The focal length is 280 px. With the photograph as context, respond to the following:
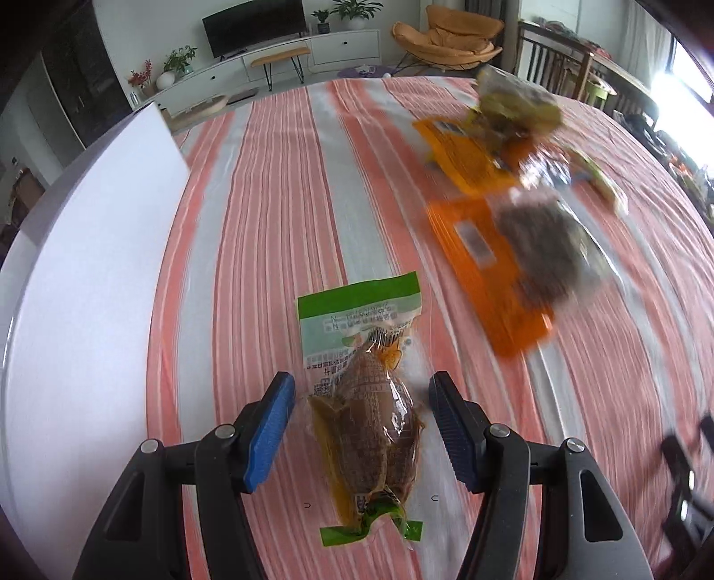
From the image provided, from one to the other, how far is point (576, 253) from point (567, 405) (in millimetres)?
92

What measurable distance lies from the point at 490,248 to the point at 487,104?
0.124 meters

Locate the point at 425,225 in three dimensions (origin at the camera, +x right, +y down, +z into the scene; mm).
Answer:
(41, -51, 166)

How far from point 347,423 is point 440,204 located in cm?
14.5

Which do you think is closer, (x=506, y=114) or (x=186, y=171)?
(x=506, y=114)

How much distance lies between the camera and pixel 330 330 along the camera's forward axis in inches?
5.41

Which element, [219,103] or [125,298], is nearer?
[125,298]

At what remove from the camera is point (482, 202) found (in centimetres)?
16.2

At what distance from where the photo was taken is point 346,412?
8.9cm

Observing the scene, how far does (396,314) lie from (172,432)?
143mm

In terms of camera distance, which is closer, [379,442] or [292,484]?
[379,442]

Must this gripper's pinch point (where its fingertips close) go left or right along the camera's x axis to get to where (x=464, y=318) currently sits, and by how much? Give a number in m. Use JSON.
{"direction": "right", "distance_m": 0.055}

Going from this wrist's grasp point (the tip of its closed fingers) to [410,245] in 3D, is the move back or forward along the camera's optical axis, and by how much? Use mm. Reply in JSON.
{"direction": "forward", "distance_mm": 29}

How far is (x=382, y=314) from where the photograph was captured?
0.450 feet

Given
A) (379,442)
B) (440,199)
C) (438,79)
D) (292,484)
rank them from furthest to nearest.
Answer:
(438,79) > (440,199) > (292,484) > (379,442)

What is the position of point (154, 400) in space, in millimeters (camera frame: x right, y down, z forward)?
(-125, 57, 125)

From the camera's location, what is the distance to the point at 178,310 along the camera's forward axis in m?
0.152

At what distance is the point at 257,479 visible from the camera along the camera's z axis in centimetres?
6.1

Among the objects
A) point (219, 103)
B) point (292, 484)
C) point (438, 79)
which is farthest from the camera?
point (219, 103)

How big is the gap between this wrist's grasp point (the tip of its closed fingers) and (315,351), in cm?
2.5

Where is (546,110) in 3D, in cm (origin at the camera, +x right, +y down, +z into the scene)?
(14.7, -15.5, 13.6)

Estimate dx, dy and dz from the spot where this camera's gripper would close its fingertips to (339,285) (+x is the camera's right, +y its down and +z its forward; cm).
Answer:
(-1.1, -4.7, 2.0)

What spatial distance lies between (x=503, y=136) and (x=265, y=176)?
0.209 m

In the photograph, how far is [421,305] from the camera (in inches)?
5.55

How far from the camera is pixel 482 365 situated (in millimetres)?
124

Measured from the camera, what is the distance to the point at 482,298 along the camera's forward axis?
0.139m

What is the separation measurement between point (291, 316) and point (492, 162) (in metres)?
0.177
